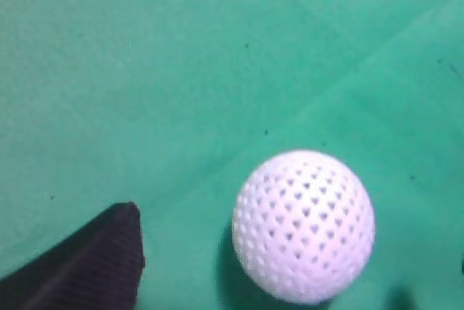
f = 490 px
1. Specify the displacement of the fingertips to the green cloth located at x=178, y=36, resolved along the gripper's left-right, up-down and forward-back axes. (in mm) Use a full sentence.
Relative to the gripper's fingertips, the green cloth is positioned 42 mm to the left, 38 mm up and 57 mm forward.
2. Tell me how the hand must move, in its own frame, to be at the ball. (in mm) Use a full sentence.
Along the gripper's own axes, the ball is offset from the fingertips by 2 mm to the left, 1 mm up and 5 mm forward.
